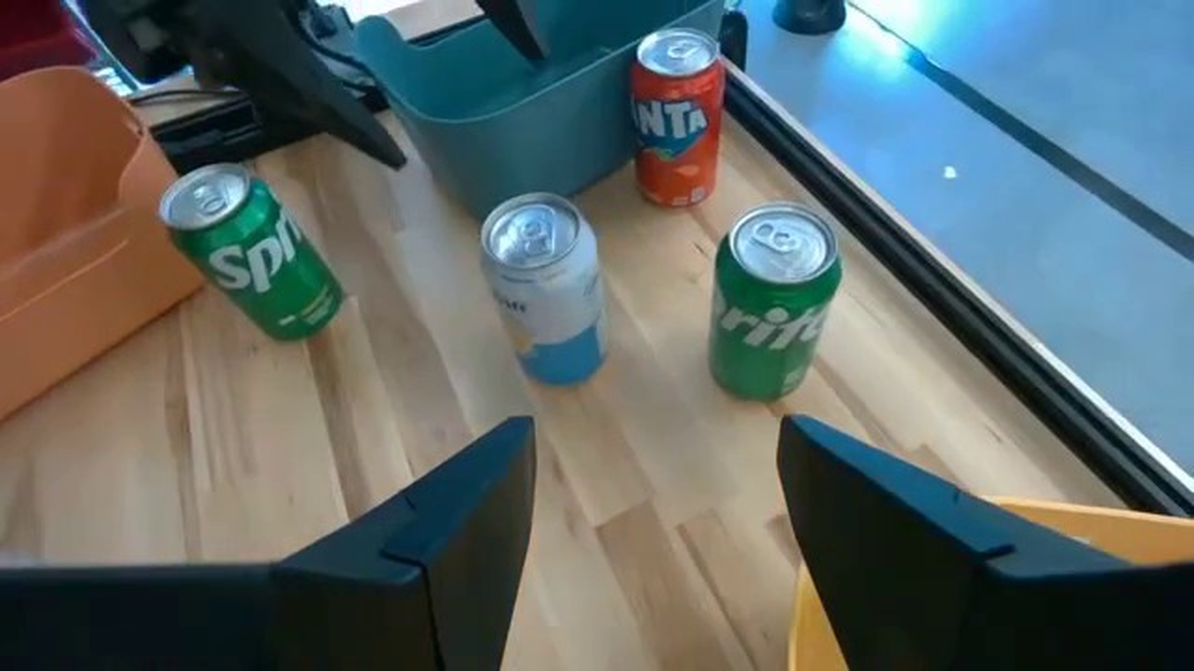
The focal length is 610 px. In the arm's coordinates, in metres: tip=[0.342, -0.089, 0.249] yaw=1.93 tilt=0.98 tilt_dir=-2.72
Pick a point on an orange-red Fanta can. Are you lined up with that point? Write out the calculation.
Orange-red Fanta can: pixel (676, 118)
Where the gripper would land, going straight down: (674, 654)
Error right in the image ≈ 0.021 m
Error up in the image ≈ 0.312 m
Image right, in the arm's axes = (cos(yaw), sin(yaw)) = (cos(1.93), sin(1.93)) = (-0.352, 0.936)
Image up, in the arm's axes = (-sin(yaw), cos(yaw)) = (-0.936, -0.352)
Move = error right × image right + error up × image up = 0.021 × (-0.352, 0.936) + 0.312 × (-0.936, -0.352) = (-0.299, -0.090) m
Target = tip + move = (0.342, -0.089) + (-0.299, -0.090) = (0.043, -0.179) m
Length of the move = √((-0.299)² + (-0.090)²) = 0.312 m
Lined up (within 0.02 m)? 0.312 ≥ 0.02, so no
